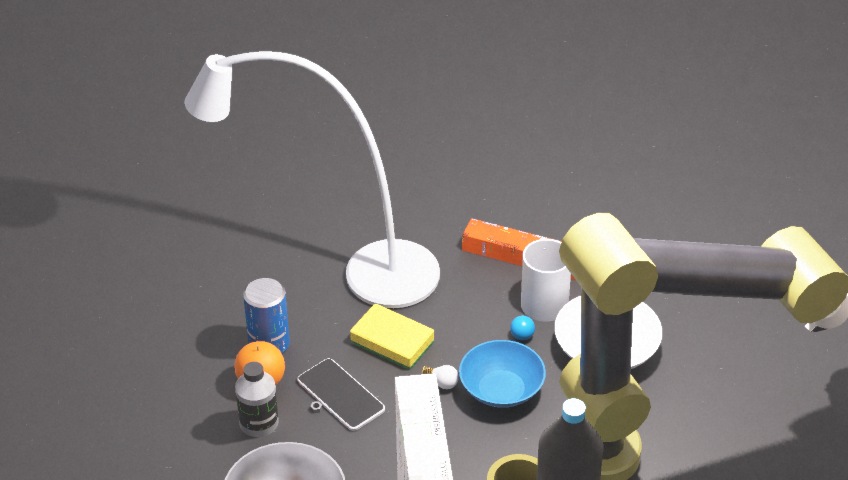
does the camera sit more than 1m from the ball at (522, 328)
yes
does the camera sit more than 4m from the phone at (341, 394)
no
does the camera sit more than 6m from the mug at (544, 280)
no
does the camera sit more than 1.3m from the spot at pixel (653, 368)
yes
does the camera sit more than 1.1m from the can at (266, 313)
yes
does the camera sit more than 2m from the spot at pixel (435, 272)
yes
